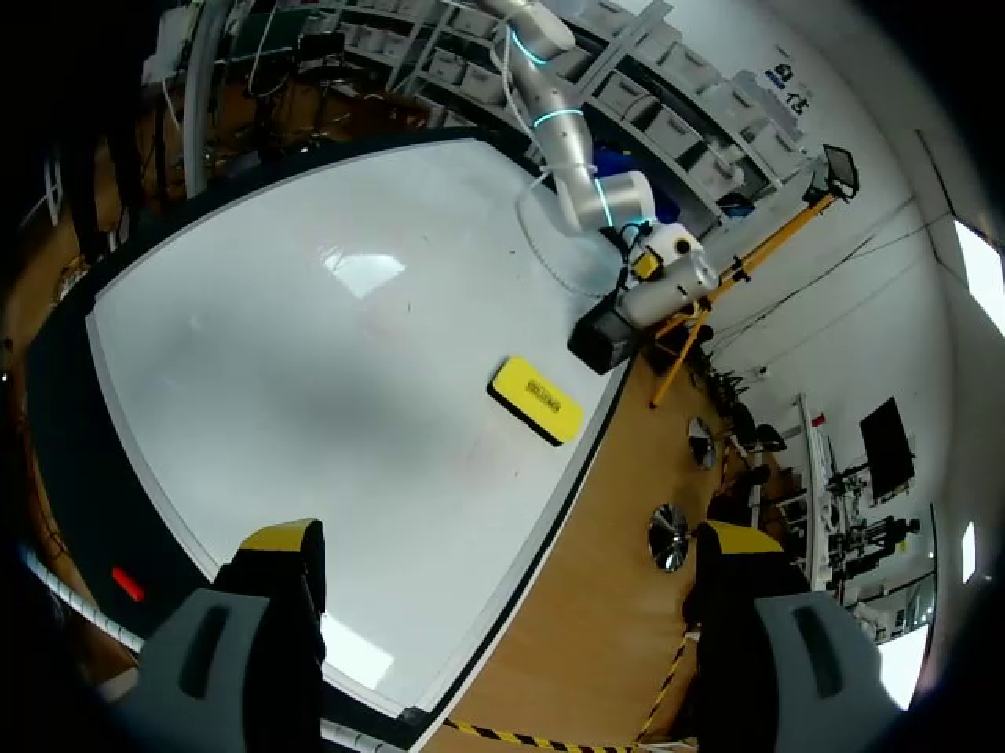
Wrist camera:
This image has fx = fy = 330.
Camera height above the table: 0.295 metres
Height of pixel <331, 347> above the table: 0.000 metres
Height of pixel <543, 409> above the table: 0.023 metres
